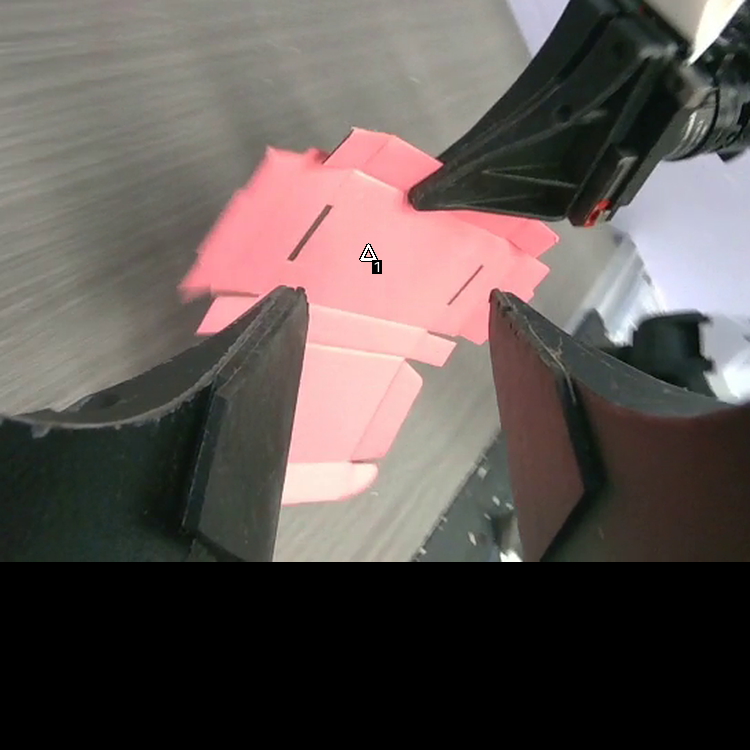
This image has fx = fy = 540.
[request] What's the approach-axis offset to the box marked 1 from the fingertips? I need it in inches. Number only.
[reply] 3.2
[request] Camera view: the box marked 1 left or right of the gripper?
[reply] left
